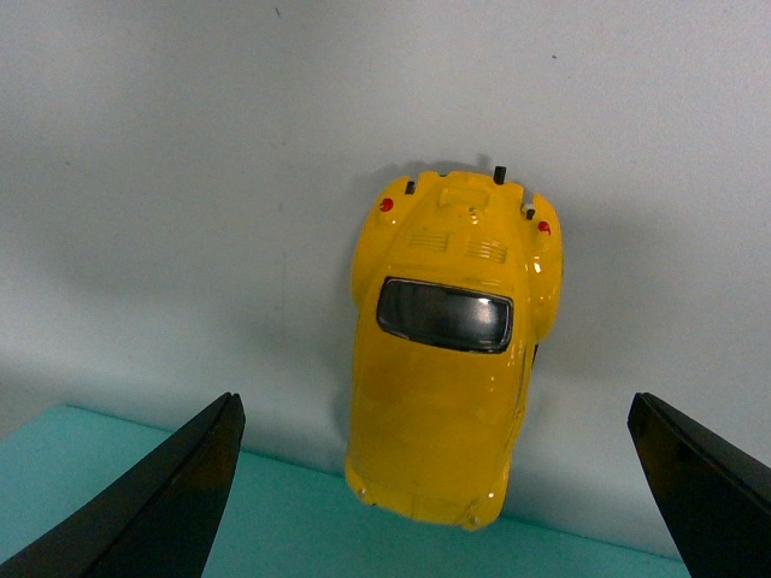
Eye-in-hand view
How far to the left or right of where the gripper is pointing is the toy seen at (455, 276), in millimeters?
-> 5mm to the right.
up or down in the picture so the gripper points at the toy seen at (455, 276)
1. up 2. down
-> 1. up
